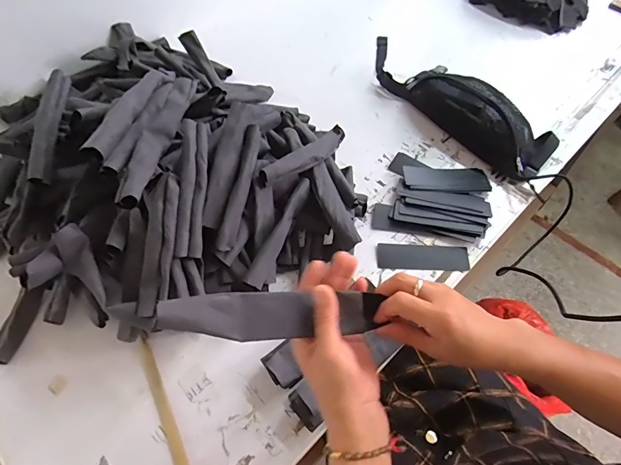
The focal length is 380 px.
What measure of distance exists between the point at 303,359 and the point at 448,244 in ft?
1.229

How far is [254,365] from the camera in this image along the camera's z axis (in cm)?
55.0

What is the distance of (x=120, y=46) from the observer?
822mm

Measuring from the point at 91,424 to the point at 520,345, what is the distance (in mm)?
547

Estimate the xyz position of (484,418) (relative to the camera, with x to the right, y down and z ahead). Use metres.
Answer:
(0.251, 0.267, 0.530)

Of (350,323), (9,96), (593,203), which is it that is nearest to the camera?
(350,323)

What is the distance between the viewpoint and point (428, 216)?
0.651 m

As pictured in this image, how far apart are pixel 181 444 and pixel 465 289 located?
1149mm

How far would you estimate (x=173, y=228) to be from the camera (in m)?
0.515

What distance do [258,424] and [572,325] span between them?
128.8 cm

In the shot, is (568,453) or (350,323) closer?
(350,323)

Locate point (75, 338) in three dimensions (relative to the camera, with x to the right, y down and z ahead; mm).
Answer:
(-340, 154, 599)

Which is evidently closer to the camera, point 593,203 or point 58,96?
point 58,96

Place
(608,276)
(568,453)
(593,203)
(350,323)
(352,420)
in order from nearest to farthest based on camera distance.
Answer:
1. (352,420)
2. (350,323)
3. (568,453)
4. (608,276)
5. (593,203)

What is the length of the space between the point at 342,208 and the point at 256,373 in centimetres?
26.9

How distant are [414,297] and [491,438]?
0.316m

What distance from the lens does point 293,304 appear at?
368 mm

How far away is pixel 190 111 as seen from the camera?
0.630 m

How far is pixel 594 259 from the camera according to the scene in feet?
4.672

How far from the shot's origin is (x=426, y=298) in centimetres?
35.2

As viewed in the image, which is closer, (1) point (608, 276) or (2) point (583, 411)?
(2) point (583, 411)

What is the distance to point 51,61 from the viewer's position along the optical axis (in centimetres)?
85.9

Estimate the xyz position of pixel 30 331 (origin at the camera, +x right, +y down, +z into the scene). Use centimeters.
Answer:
(-41.1, 14.6, 61.4)
